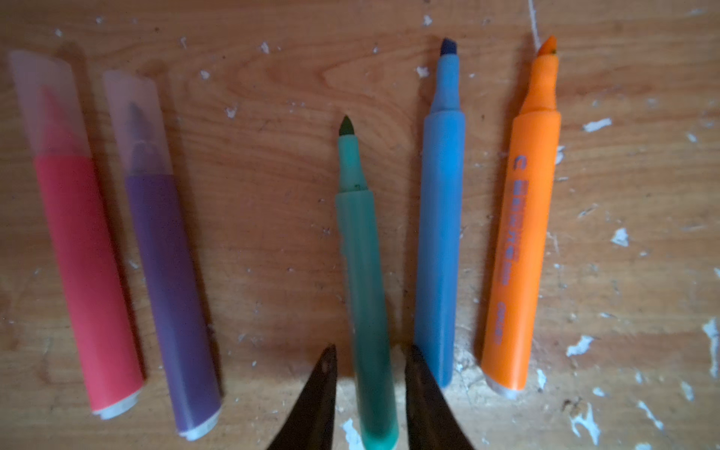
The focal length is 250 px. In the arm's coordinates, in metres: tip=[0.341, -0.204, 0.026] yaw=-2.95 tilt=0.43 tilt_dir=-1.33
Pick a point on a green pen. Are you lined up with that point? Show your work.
Green pen: at (358, 241)
Going straight down, the gripper lands at: (364, 361)
Gap right in the image ≈ -0.002 m
Gap up in the image ≈ 0.042 m
Image right, in the arm's axes = (cos(yaw), sin(yaw)) = (cos(-2.95), sin(-2.95)) = (-0.982, -0.190)
Image up, in the arm's axes = (-sin(yaw), cos(yaw)) = (0.190, -0.982)
Move = gap right × image right + gap up × image up = -0.002 × (-0.982, -0.190) + 0.042 × (0.190, -0.982) = (0.010, -0.041) m
Target = tip + move = (0.341, -0.204) + (0.010, -0.041) = (0.351, -0.245) m
Length of the move = √(0.010² + (-0.041)²) = 0.042 m
Lined up (within 0.02 m)? 0.042 ≥ 0.02, so no
